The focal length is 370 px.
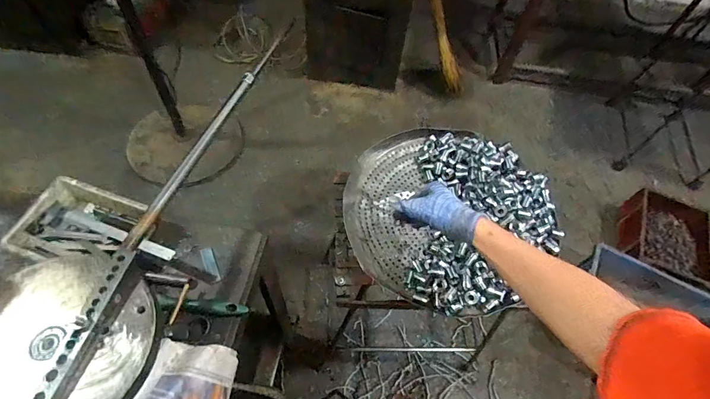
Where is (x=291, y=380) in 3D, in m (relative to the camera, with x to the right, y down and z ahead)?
(-0.191, 0.546, 1.127)

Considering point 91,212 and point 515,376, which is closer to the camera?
point 91,212

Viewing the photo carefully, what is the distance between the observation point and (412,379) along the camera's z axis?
1166 millimetres

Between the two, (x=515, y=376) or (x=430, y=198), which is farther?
(x=515, y=376)

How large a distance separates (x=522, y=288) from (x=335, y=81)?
1.584 metres

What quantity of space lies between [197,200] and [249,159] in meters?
0.283

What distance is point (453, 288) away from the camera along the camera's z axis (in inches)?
23.86

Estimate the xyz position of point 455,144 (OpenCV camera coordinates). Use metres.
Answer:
(0.203, -0.112, 0.758)

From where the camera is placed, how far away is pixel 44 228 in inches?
21.94

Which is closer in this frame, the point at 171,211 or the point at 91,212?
the point at 91,212

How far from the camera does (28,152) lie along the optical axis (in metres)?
1.561

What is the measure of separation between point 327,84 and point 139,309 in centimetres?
159.4

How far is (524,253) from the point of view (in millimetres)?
433

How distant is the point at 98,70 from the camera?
189.4 cm

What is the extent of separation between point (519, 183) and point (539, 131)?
3.997ft

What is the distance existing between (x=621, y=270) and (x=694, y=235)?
0.963ft

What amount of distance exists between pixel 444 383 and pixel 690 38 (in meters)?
2.334

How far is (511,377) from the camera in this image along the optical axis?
1.185 meters

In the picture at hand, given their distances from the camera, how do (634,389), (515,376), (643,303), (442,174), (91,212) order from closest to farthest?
(634,389) < (91,212) < (442,174) < (515,376) < (643,303)

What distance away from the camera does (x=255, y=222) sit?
144.4cm

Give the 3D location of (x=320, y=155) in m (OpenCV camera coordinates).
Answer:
(-0.154, -0.197, 1.686)

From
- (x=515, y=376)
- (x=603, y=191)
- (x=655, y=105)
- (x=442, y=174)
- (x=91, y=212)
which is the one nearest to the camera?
(x=91, y=212)

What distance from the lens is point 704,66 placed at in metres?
2.074
